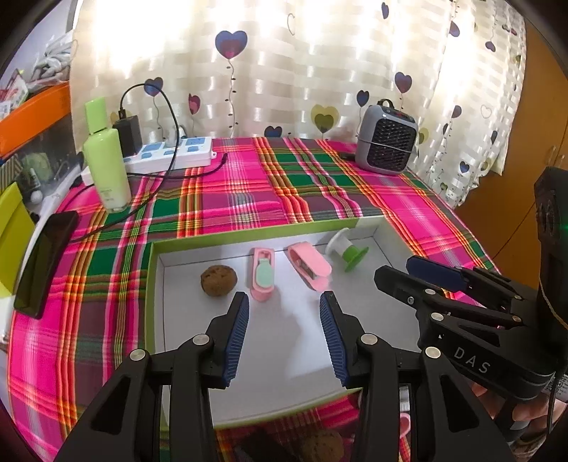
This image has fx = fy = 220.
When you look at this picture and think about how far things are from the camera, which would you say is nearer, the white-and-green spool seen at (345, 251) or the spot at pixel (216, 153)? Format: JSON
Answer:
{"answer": "white-and-green spool seen at (345, 251)"}
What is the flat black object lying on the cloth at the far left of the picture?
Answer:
A black smartphone
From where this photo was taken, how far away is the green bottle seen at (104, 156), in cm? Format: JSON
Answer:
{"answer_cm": 17.6}
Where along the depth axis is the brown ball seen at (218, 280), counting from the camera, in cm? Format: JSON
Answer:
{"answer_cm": 16.5}
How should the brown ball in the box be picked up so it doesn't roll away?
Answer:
Close the fingers gently on both sides of its middle and lift slowly.
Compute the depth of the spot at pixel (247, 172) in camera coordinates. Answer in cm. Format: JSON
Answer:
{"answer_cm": 32.4}
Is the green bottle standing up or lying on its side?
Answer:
Standing upright
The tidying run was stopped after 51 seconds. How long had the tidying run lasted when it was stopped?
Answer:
51 seconds
